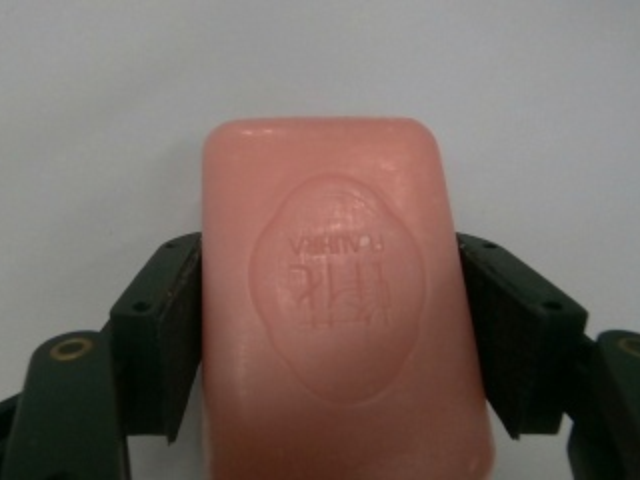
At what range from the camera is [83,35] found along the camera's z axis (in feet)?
0.414

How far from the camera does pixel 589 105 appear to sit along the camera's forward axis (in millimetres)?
138

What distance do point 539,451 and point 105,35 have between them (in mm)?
158

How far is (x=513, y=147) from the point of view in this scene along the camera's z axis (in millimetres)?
131

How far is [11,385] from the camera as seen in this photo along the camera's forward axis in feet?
0.311

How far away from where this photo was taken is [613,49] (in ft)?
0.480

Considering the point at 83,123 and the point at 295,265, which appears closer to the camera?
the point at 295,265

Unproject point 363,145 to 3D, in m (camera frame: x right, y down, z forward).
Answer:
(0.008, -0.019, 0.087)

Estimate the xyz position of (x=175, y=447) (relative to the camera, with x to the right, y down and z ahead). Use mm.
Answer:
(-28, 40, 82)

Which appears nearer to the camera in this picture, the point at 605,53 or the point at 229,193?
the point at 229,193

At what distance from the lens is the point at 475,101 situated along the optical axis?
0.134 metres

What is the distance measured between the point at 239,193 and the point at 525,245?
81 millimetres

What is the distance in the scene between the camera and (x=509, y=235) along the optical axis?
0.122 metres

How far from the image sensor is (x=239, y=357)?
7.4 centimetres

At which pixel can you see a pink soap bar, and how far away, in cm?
[339,301], 7.8 cm

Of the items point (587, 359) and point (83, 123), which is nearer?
point (587, 359)

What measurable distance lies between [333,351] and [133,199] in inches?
2.78

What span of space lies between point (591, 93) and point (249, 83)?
0.105m
